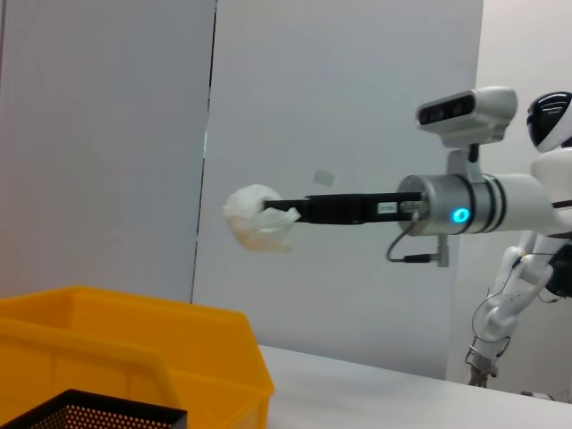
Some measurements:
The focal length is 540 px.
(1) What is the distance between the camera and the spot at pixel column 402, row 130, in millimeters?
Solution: That's 802mm.
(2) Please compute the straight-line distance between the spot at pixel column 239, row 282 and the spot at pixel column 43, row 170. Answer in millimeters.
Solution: Approximately 395mm.
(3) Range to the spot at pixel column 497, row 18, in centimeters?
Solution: Its depth is about 241.8cm.
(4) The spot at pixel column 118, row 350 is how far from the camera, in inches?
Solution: I'd estimate 14.4in.
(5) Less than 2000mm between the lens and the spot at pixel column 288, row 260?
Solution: Yes.
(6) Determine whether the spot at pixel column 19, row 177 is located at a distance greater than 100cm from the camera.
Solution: No.
